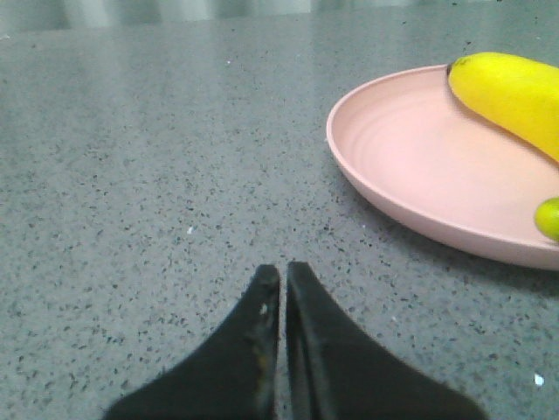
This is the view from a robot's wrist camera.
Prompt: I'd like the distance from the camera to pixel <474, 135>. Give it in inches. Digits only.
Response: 11.1

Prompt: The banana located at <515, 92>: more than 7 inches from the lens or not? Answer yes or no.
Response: Yes.

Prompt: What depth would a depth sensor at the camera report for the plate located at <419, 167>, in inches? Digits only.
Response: 10.0

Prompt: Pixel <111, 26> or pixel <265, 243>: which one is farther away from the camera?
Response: pixel <111, 26>

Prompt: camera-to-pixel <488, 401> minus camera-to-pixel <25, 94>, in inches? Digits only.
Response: -10.5

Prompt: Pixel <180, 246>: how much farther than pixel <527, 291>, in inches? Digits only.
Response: 1.3

